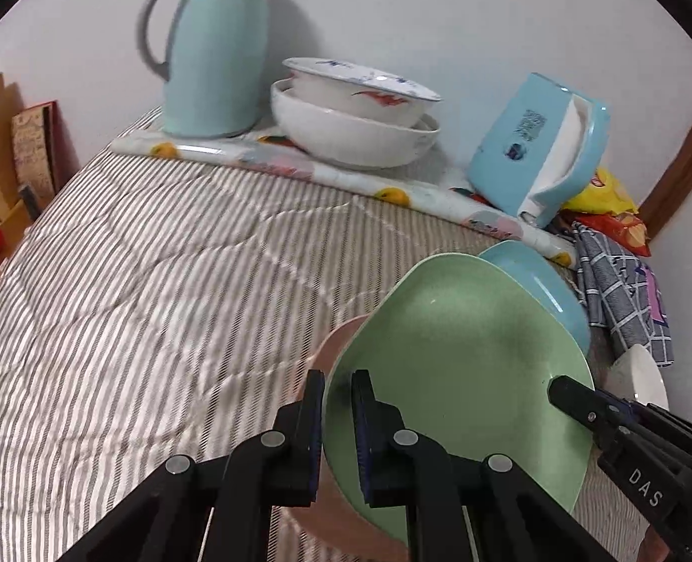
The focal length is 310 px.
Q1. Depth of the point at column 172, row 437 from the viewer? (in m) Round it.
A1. Somewhere near 0.14 m.

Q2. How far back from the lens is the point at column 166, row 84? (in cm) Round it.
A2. Around 25 cm.

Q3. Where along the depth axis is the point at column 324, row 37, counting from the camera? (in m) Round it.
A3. That's 0.32 m.

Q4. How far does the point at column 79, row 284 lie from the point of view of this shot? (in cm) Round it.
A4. Roughly 17 cm from the viewpoint.

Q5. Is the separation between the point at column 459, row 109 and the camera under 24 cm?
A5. nope

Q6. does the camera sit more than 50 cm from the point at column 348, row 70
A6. nope

